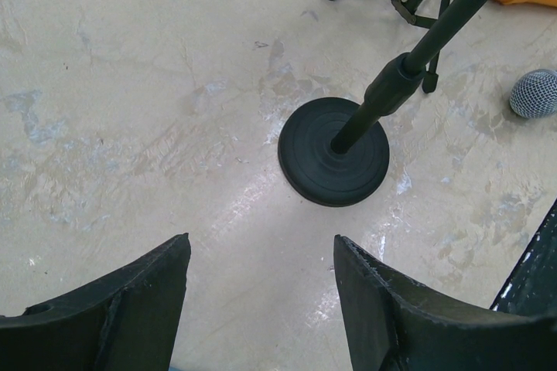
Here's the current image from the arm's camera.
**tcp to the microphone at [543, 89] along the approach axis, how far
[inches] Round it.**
Around 9 in to go.

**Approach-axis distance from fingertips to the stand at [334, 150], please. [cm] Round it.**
Estimated 15 cm.

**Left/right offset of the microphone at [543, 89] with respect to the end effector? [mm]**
For the microphone at [543, 89]: 278 mm right.

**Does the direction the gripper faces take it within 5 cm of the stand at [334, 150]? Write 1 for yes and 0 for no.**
0

